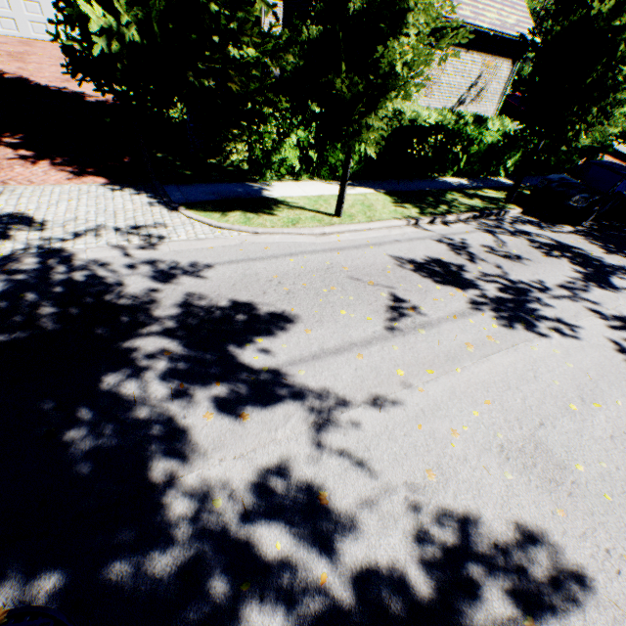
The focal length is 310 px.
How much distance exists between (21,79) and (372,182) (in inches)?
549

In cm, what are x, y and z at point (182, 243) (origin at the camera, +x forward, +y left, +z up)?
(628, 262, 140)

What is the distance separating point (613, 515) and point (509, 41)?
18620 millimetres

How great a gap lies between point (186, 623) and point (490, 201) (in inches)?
508

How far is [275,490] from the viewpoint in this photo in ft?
10.0

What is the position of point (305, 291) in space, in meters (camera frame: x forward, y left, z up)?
(5.60, 0.13, 0.38)

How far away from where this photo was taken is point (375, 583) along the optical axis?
2623mm

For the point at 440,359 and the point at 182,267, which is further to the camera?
the point at 182,267

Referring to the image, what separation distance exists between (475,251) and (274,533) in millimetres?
7632

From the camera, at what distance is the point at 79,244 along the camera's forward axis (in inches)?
226

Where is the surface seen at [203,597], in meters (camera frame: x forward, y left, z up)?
(2.42, 0.84, -2.19)

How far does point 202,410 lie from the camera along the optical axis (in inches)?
142

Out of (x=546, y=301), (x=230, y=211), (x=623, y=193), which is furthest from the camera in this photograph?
(x=623, y=193)

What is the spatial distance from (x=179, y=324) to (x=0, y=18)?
2739cm

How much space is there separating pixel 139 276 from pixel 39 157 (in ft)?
20.6

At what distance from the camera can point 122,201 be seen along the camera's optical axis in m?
7.30

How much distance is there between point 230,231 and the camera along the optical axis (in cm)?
693

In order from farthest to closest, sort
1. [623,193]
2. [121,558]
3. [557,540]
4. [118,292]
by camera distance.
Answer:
[623,193] → [118,292] → [557,540] → [121,558]

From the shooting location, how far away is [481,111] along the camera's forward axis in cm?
1608

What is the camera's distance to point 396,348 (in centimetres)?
479

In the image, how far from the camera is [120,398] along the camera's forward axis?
3566 mm

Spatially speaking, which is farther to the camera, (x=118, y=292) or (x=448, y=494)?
(x=118, y=292)

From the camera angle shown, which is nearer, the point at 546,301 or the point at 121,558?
the point at 121,558
